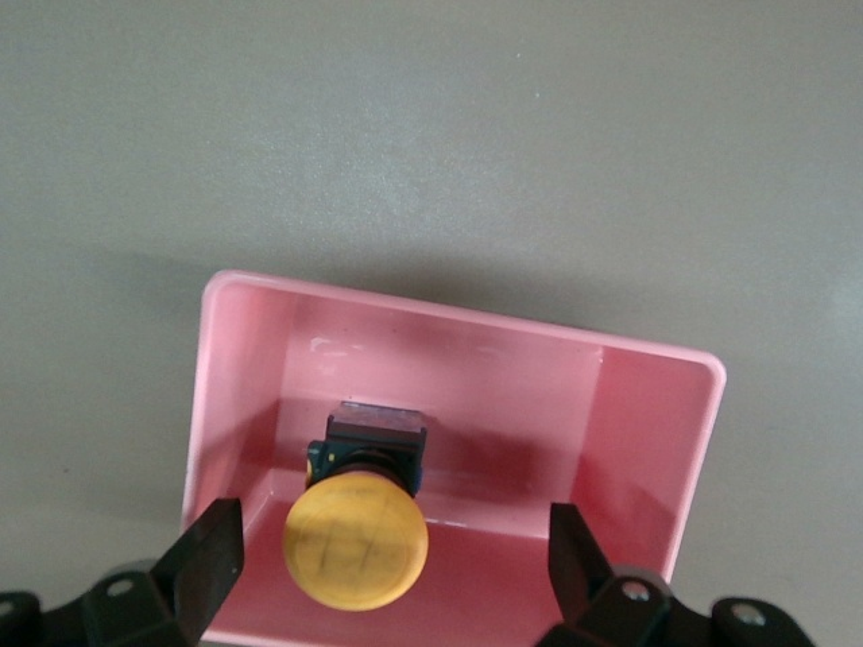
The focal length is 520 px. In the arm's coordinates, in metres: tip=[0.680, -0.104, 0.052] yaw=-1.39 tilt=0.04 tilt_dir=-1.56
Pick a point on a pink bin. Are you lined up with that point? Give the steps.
Pink bin: at (647, 405)
Where the gripper would land: (400, 515)
Offset right in the picture: about 0.086 m
Offset up in the picture: about 0.029 m
Picture right, in the arm's axes = (cos(yaw), sin(yaw)) = (cos(-1.39), sin(-1.39)) = (0.180, -0.984)
Picture up, in the arm's axes = (-sin(yaw), cos(yaw)) = (0.984, 0.180)
Move = offset right * picture right + offset up * picture up = 0.086 * (0.180, -0.984) + 0.029 * (0.984, 0.180) = (0.044, -0.079) m
New position = tip + move = (0.680, -0.104) + (0.044, -0.079) = (0.724, -0.183) m
Distance to move = sqrt(0.044^2 + (-0.079)^2) = 0.090 m
Lined up (within 0.02 m)? 0.090 >= 0.02, so no
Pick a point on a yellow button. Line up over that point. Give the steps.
Yellow button: at (355, 547)
Where the gripper would land: (400, 515)
Offset right in the picture: about -0.010 m
Offset up in the picture: about 0.006 m (as if seen from straight overhead; perspective puts the point's pixel below the landing spot)
Picture right, in the arm's axes = (cos(yaw), sin(yaw)) = (cos(-1.39), sin(-1.39)) = (0.180, -0.984)
Picture up, in the arm's axes = (-sin(yaw), cos(yaw)) = (0.984, 0.180)
Move = offset right * picture right + offset up * picture up = -0.010 * (0.180, -0.984) + 0.006 * (0.984, 0.180) = (0.004, 0.011) m
New position = tip + move = (0.680, -0.104) + (0.004, 0.011) = (0.684, -0.093) m
Distance to move = sqrt(0.004^2 + 0.011^2) = 0.012 m
Lined up before the move (within 0.02 m)? 0.012 < 0.02, so yes
